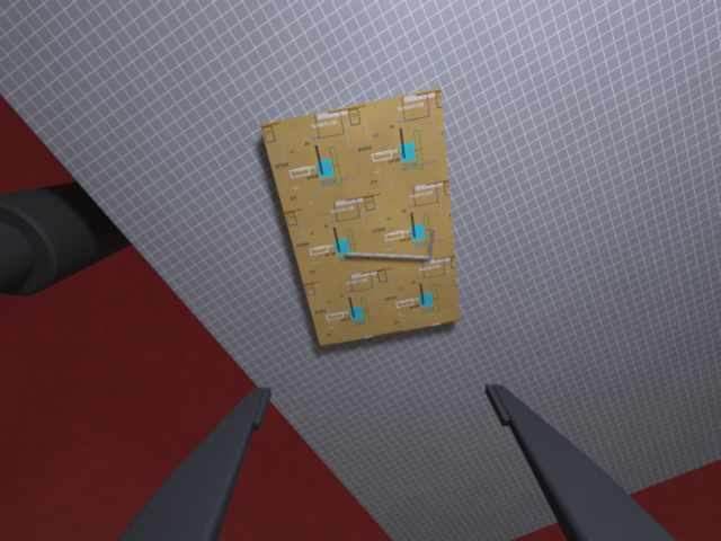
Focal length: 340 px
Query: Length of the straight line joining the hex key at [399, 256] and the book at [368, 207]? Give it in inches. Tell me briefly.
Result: Straight line: 2 inches.
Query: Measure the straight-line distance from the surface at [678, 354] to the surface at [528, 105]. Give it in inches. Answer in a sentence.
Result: That's roughly 14 inches.
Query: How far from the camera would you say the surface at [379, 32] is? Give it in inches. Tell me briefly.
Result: 10 inches, roughly.
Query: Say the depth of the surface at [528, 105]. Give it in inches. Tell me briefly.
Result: Maybe 11 inches.
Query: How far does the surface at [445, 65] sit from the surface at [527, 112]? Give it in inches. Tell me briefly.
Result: Approximately 3 inches.
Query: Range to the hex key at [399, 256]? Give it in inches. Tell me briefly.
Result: 12 inches.
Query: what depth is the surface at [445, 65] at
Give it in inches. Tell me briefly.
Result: Roughly 11 inches from the viewpoint.
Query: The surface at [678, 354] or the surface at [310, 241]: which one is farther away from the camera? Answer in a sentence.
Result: I think the surface at [678, 354].
